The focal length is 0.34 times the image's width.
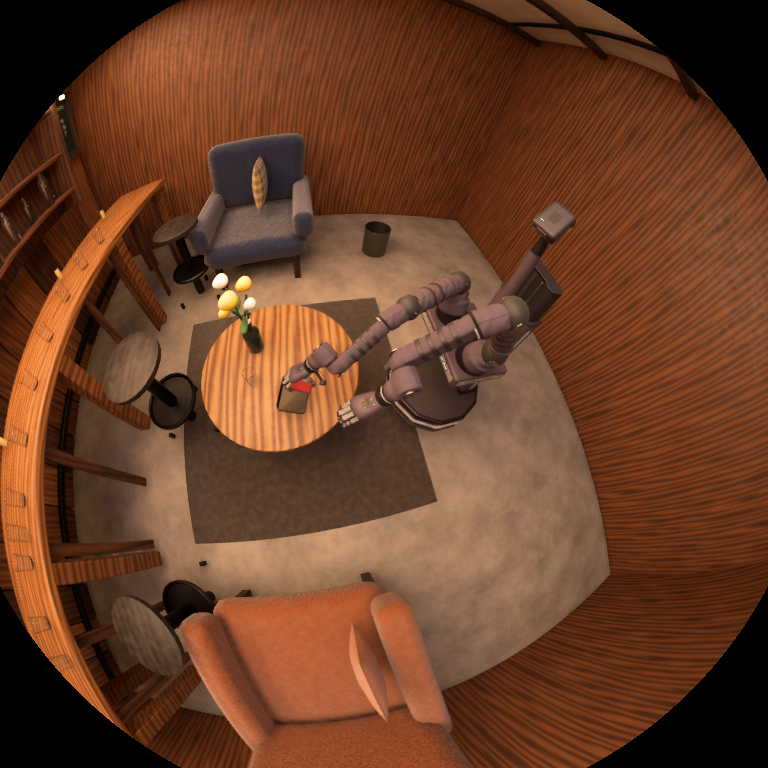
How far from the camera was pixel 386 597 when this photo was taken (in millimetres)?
798

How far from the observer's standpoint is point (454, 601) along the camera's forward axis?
126.4 centimetres

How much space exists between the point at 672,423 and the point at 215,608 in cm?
300.1

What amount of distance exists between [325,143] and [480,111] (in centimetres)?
179.4

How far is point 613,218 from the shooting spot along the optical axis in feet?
3.87

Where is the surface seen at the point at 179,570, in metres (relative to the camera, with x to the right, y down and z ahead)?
(-1.332, 1.215, 1.017)

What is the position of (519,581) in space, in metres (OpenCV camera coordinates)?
(0.999, 1.457, 1.359)

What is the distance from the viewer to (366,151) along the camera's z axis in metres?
2.05

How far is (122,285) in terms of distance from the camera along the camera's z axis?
5.940 feet

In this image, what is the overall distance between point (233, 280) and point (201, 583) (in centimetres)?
247.7

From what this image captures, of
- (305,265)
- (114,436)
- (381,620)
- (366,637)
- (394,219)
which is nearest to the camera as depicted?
(381,620)

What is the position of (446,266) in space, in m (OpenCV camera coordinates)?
(0.683, -1.284, 2.609)

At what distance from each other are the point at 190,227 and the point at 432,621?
311.9 centimetres

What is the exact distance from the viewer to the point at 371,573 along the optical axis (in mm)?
1296

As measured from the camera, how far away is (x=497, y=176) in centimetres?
218.8

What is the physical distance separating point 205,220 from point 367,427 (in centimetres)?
203.0

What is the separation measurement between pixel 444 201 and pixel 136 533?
4712 millimetres

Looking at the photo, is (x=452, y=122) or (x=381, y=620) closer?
(x=381, y=620)

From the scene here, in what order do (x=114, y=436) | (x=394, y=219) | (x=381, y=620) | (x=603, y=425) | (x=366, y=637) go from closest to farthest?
(x=381, y=620) < (x=366, y=637) < (x=114, y=436) < (x=603, y=425) < (x=394, y=219)

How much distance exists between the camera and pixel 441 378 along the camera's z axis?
1662mm

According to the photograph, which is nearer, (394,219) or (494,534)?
(494,534)

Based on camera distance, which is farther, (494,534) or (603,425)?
(603,425)

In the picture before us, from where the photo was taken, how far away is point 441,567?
1.37 metres
